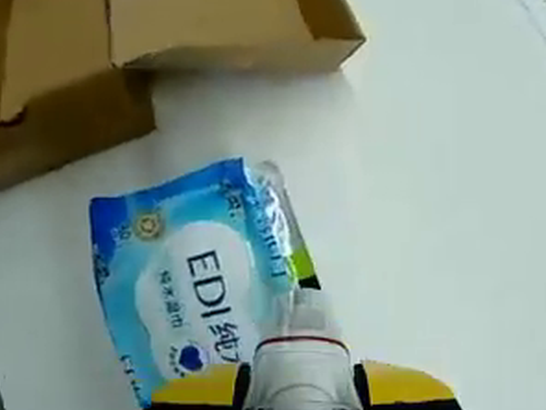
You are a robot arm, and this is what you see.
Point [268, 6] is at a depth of 10.7 in.
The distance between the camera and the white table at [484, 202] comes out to 10.1 in.
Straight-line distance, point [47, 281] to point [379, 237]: 9.7 in.
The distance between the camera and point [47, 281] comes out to 10.0 in.
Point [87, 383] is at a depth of 9.3 in.
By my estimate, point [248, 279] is 8.5 in from the camera.
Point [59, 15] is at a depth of 12.1 in.
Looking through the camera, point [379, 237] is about 10.0 in away.
